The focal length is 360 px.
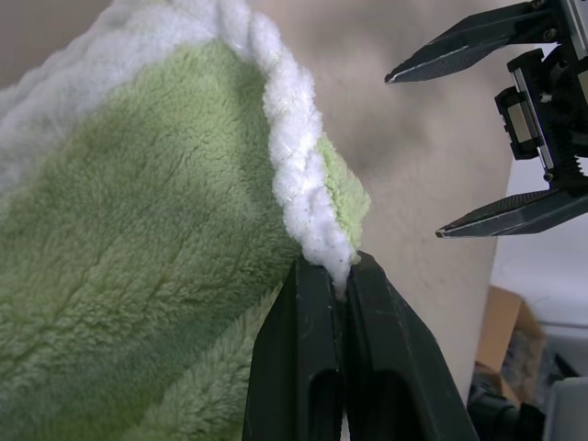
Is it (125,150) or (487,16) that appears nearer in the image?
(125,150)

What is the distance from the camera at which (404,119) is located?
9.70 inches

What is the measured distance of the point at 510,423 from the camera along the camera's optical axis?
0.321 metres

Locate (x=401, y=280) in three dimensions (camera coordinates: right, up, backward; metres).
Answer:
(0.068, -0.037, -0.228)

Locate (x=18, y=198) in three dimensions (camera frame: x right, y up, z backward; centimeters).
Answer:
(-5.7, 0.5, -7.3)

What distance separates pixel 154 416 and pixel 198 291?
1.16 inches

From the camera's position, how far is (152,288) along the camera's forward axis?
3.30 inches

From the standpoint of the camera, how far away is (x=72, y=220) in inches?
3.11

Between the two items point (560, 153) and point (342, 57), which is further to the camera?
point (342, 57)

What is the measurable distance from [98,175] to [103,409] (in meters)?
0.054

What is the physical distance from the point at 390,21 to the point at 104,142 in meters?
0.230

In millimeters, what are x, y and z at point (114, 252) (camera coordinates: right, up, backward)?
(-41, -7, -82)

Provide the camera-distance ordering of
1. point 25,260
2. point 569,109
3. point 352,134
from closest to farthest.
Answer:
point 25,260 < point 569,109 < point 352,134

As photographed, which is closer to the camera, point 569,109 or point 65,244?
point 65,244

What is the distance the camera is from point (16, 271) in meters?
0.073

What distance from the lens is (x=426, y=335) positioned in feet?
0.225

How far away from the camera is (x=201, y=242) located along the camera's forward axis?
9.1cm

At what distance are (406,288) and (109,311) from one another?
0.188 meters

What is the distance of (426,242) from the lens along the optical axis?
247mm

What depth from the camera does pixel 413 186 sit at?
0.803 ft

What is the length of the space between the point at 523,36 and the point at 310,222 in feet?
0.507

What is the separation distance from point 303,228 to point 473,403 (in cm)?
35.5

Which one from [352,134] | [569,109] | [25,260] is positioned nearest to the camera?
[25,260]
